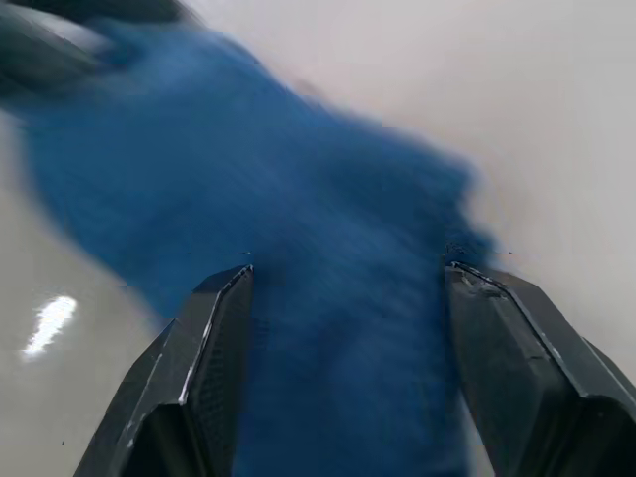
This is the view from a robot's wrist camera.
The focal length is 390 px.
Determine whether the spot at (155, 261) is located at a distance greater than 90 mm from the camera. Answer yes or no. yes
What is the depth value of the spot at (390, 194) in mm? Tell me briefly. Seen from the camera, the spot at (390, 194) lies at a depth of 102 mm.
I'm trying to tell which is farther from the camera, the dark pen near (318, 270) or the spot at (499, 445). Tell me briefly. This image doesn't seem to have a dark pen in it.
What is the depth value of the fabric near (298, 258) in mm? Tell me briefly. The camera is separated from the fabric near (298, 258) by 99 mm.
